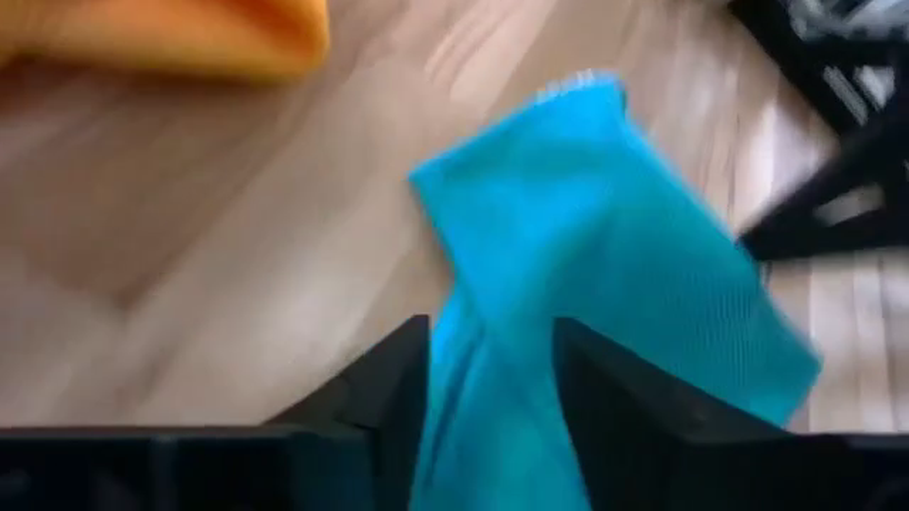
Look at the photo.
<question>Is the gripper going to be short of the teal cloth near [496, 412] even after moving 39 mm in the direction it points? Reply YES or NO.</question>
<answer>NO</answer>
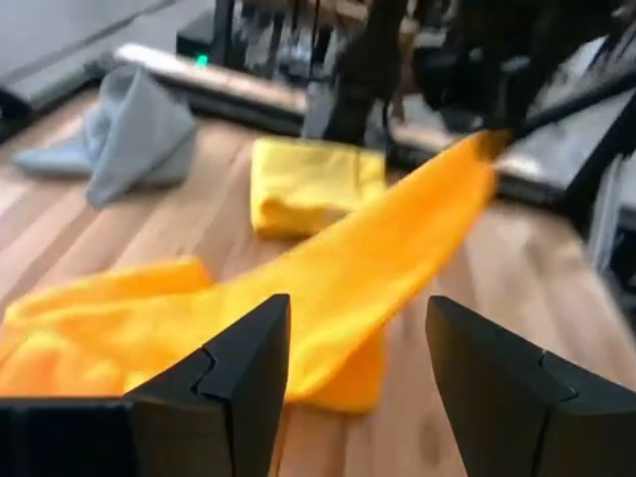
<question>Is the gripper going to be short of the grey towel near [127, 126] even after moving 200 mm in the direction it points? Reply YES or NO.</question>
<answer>YES</answer>
